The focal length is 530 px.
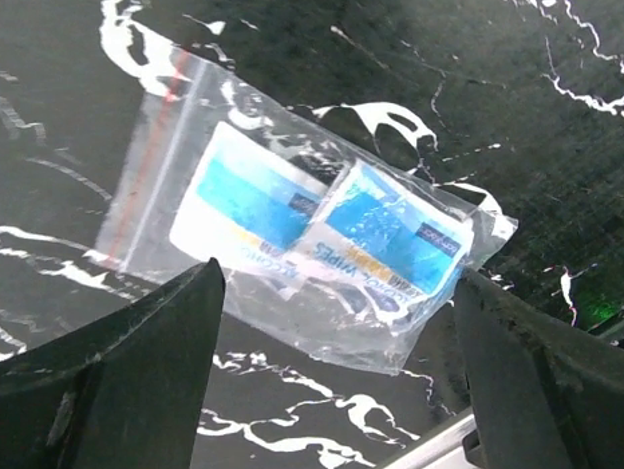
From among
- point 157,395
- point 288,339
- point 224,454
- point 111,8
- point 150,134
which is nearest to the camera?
point 157,395

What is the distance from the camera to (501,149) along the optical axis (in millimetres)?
167

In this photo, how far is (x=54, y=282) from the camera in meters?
0.202

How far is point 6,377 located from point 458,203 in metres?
0.143

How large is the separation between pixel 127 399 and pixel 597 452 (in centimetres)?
7.1

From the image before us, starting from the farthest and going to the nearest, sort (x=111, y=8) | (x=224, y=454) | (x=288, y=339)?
(x=224, y=454)
(x=288, y=339)
(x=111, y=8)

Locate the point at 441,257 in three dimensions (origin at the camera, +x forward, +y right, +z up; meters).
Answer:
(0.172, 0.043, -0.008)

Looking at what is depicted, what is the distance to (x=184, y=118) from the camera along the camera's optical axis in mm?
160

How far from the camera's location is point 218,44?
14.7 centimetres

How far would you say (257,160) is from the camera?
0.543 ft

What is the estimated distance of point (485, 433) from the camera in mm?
118

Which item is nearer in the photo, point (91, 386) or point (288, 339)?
point (91, 386)

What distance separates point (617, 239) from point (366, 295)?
0.098 metres

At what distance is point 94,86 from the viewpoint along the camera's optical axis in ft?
0.507

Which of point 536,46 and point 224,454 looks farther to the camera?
point 224,454

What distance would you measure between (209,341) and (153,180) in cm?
6.1

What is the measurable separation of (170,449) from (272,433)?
16.4cm

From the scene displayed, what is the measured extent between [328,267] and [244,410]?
0.377 ft

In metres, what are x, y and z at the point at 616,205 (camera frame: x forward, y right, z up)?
(0.180, 0.109, 0.010)

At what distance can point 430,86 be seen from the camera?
154 mm

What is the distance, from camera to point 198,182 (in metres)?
0.173

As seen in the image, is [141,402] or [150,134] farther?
[150,134]

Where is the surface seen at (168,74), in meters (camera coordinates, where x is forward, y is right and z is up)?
(0.152, -0.041, 0.046)
